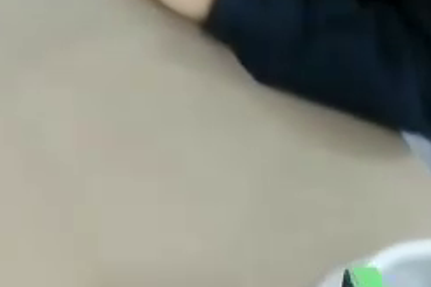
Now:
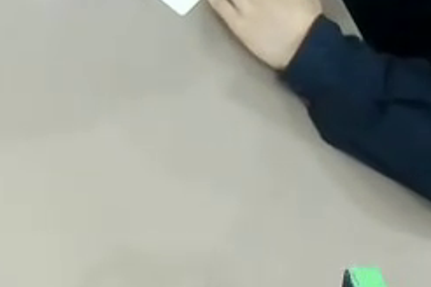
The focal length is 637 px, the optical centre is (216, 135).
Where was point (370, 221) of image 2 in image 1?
[321, 152]
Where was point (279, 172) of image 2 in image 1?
[221, 121]
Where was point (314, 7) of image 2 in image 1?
out of view
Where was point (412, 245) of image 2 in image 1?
[369, 168]
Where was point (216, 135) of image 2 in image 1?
[152, 98]
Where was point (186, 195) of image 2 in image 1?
[133, 161]
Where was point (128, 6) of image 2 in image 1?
out of view
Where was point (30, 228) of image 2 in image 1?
out of view
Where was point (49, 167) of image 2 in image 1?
out of view
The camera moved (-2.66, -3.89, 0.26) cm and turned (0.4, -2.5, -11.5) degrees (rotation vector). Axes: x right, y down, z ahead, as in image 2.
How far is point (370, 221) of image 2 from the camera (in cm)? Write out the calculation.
Same point in image 1: (321, 152)
Lens distortion: too large to triangulate
Depth by eye ≈ 57.8 cm
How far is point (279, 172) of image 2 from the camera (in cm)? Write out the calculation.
Same point in image 1: (221, 121)
Lens distortion: small
Corrected for the turn = (221, 121) rotated by (-0.4, 2.5, 11.5) degrees = (251, 129)
Parallax in y = 129 - 172 = -43 px
Pixels from centre = 129 - 135 = -6 px
Depth = (focal length * move down - pixels from centre * move ahead) / parallax = (637 * (-3.89) - (-6) * 0.26) / (-43) = (-2477.93 - (-1.56)) / (-43) = -2476.37 / (-43) = 57.6 cm
